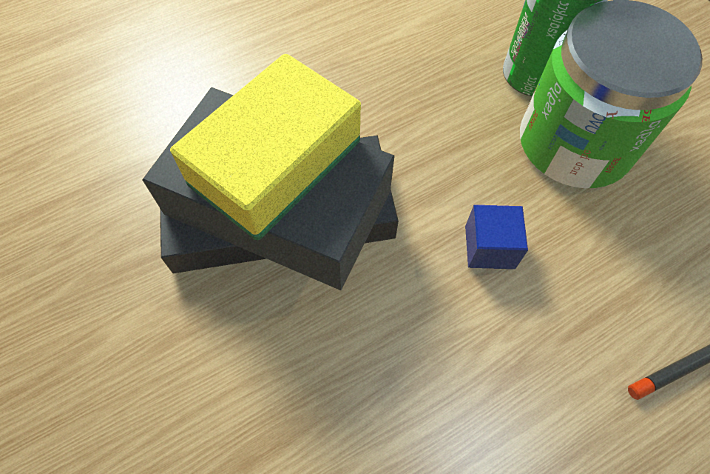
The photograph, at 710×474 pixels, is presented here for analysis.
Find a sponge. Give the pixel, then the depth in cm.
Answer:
(269,144), 29.1 cm

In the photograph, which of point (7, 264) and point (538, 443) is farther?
point (7, 264)

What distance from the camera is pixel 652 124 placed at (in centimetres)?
33.7

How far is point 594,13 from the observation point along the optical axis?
34.5cm

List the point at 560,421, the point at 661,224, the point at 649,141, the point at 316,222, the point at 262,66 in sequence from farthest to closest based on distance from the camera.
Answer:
the point at 262,66
the point at 661,224
the point at 649,141
the point at 560,421
the point at 316,222

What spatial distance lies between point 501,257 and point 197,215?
198 millimetres

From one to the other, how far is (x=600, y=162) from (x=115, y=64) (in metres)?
0.39

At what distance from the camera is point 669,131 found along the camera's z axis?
0.43 m

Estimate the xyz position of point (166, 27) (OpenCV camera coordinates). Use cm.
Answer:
(-16.6, -18.4, 47.9)

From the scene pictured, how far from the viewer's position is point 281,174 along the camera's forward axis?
28.3 centimetres

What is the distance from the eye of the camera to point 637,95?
0.32 meters

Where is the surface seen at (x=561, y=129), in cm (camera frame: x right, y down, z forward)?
(13.8, -7.1, 36.4)

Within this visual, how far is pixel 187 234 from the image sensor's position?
357mm

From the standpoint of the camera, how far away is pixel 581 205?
40.0cm

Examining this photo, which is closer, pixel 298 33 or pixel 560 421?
pixel 560 421

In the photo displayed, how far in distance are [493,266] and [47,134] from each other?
13.97 inches

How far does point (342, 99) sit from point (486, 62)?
21.0 cm

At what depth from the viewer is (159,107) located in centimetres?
43.9

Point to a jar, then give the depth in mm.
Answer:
(609,92), 322 mm
